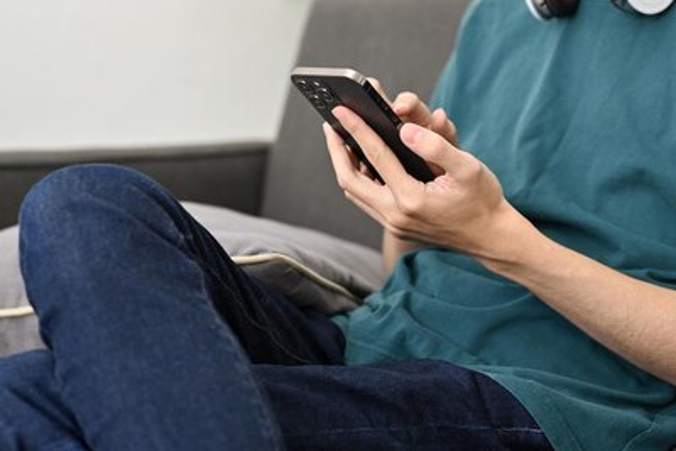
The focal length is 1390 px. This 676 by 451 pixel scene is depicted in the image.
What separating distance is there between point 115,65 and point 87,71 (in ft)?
0.20

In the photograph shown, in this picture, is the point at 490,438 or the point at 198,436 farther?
the point at 490,438

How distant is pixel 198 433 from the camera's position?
898mm

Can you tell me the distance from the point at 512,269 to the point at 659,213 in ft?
0.61

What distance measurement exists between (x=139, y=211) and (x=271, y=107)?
1.83 meters

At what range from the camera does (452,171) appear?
3.64 ft

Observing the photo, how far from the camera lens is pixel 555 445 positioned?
111 centimetres

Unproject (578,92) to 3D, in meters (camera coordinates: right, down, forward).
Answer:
(0.24, -0.13, 1.38)

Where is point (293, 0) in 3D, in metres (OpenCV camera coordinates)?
(-0.09, -0.46, 2.82)

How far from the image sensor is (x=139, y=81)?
8.66 feet

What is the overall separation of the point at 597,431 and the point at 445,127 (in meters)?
0.33

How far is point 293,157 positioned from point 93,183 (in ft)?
3.29

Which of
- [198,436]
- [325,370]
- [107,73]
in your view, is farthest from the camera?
[107,73]

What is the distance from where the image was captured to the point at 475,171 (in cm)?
111

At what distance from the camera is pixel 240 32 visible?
2.75 m

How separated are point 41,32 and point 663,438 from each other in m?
1.64

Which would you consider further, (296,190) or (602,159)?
(296,190)

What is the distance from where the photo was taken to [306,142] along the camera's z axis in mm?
2022

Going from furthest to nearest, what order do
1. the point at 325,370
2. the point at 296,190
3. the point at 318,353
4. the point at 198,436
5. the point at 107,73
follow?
the point at 107,73
the point at 296,190
the point at 318,353
the point at 325,370
the point at 198,436

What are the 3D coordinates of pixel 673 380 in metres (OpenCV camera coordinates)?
(0.28, 0.13, 1.19)

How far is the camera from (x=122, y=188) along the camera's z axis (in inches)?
41.6

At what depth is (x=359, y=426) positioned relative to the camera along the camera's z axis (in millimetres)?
1052

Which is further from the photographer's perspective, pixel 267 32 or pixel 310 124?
pixel 267 32
